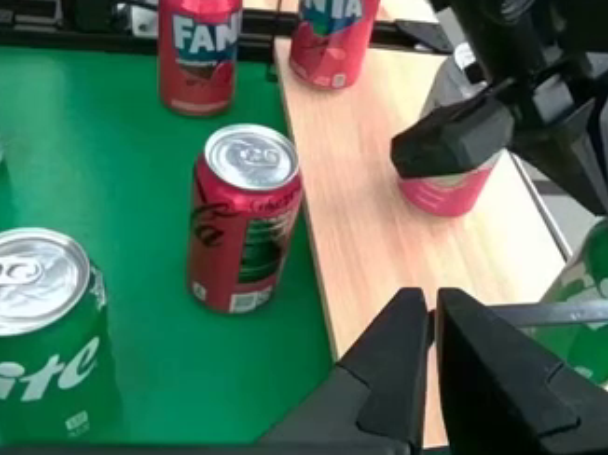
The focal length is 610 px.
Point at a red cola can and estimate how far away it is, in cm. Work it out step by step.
Pixel: (245, 172)
Edge pixels: (191, 215), (293, 222)
Apparent span = √((293 − 191)² + (222 − 215)²) = 102 px
Actual span ≈ 6.0 cm
Distance from the camera = focal length × actual span ÷ apparent span = 610 × 6.0 ÷ 102 = 35.9 cm
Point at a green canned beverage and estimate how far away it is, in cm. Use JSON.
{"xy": [25, 310], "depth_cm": 25.0}
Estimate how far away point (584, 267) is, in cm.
33.8
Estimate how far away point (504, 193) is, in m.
0.51
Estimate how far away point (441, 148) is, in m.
0.25
